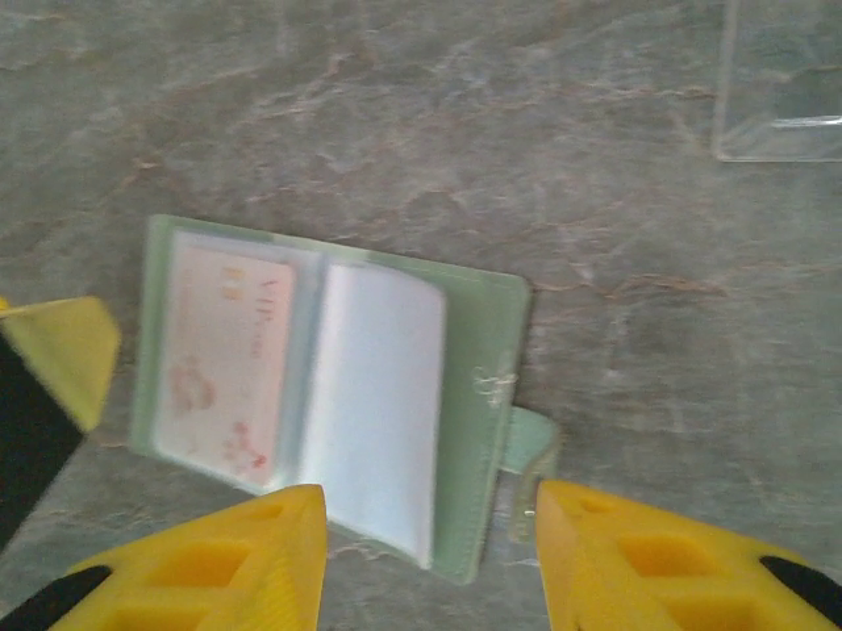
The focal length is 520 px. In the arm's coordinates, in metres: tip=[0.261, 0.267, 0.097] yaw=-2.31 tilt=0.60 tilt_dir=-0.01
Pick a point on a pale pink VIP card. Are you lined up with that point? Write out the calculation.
Pale pink VIP card: pixel (229, 305)
Where the gripper would land if it went straight down: (528, 416)
Error right in the image: about -0.119 m
Error up in the image: about 0.035 m
Image right, in the arm's axes = (cos(yaw), sin(yaw)) = (cos(-2.31), sin(-2.31)) = (-0.674, -0.739)
Image up, in the arm's axes = (-sin(yaw), cos(yaw)) = (0.739, -0.674)
Move = error right * image right + error up * image up = -0.119 * (-0.674, -0.739) + 0.035 * (0.739, -0.674) = (0.106, 0.064) m
New position = tip + move = (0.261, 0.267) + (0.106, 0.064) = (0.367, 0.331) m
Distance to move = sqrt(0.106^2 + 0.064^2) = 0.124 m
Lined up (within 0.02 m)? 0.124 >= 0.02, so no
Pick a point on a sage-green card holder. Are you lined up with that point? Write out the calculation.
Sage-green card holder: pixel (483, 437)
Where the gripper would land if it went straight down: (528, 416)
Error right in the image: about -0.015 m
Error up in the image: about -0.008 m
Image right, in the arm's axes = (cos(yaw), sin(yaw)) = (cos(-2.31), sin(-2.31)) = (-0.674, -0.739)
Image up, in the arm's axes = (-sin(yaw), cos(yaw)) = (0.739, -0.674)
Move = error right * image right + error up * image up = -0.015 * (-0.674, -0.739) + (-0.008) * (0.739, -0.674) = (0.004, 0.016) m
New position = tip + move = (0.261, 0.267) + (0.004, 0.016) = (0.265, 0.283) m
Distance to move = sqrt(0.004^2 + 0.016^2) = 0.016 m
Lined up (within 0.02 m)? 0.016 < 0.02, so yes
